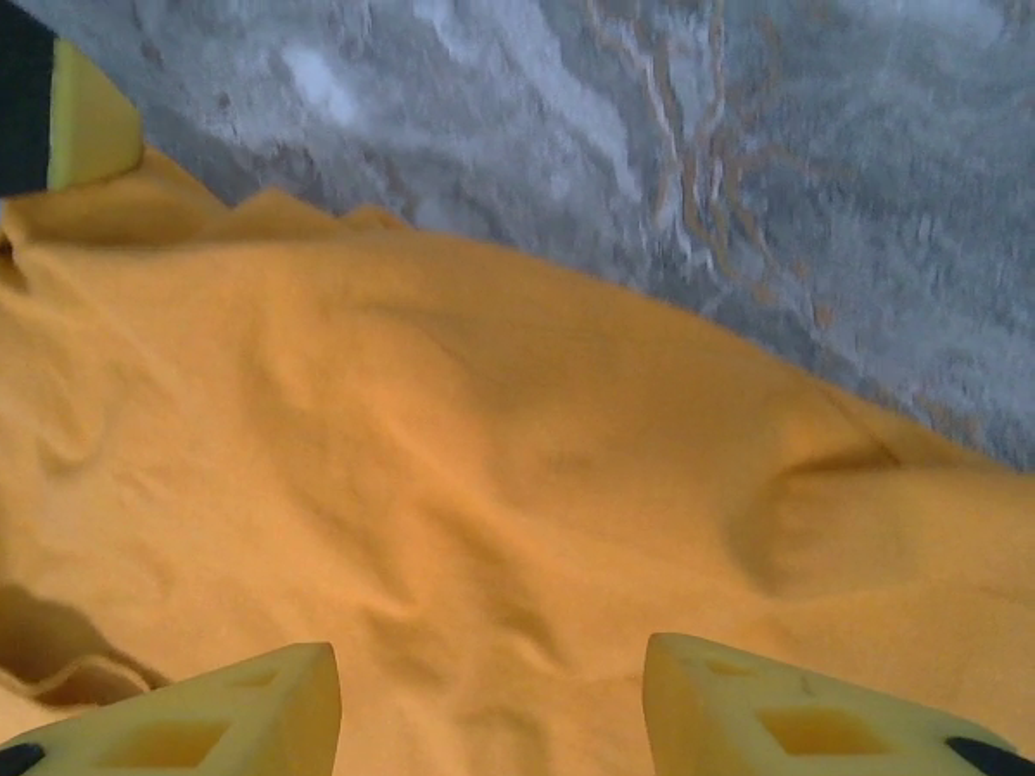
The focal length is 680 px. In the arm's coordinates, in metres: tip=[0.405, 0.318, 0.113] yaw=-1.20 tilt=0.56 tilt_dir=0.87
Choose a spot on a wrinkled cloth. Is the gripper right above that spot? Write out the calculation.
Wrinkled cloth: pixel (450, 432)
Where the gripper would land: (574, 576)
Error right in the image ≈ -0.025 m
Error up in the image ≈ 0.034 m
Image right, in the arm's axes = (cos(yaw), sin(yaw)) = (cos(-1.20), sin(-1.20)) = (0.362, -0.932)
Image up, in the arm's axes = (-sin(yaw), cos(yaw)) = (0.932, 0.362)
Move = error right × image right + error up × image up = -0.025 × (0.362, -0.932) + 0.034 × (0.932, 0.362) = (0.023, 0.036) m
Goal = tip + move = (0.405, 0.318) + (0.023, 0.036) = (0.428, 0.354) m
Length of the move = √(0.023² + 0.036²) = 0.043 m
Lined up (within 0.02 m)? 0.043 ≥ 0.02, so no
